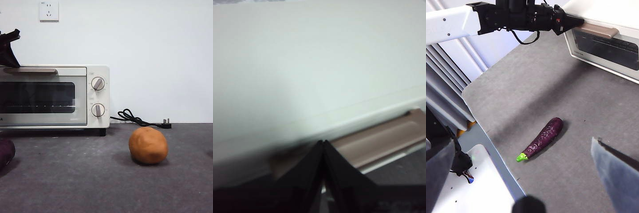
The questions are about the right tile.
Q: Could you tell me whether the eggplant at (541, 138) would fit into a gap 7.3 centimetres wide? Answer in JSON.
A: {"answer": true}
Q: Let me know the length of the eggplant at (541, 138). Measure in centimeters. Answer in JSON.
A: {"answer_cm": 15.2}
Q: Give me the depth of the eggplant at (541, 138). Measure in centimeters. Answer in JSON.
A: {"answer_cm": 55.5}
